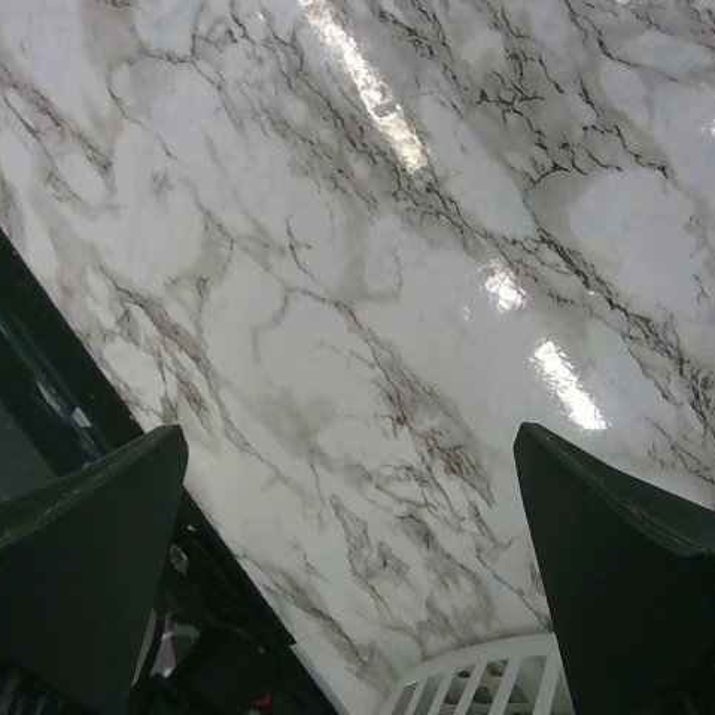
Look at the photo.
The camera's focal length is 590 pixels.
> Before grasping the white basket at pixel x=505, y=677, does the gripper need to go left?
No.
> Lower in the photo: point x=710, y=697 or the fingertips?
Point x=710, y=697.
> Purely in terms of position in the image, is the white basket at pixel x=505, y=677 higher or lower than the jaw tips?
Lower.
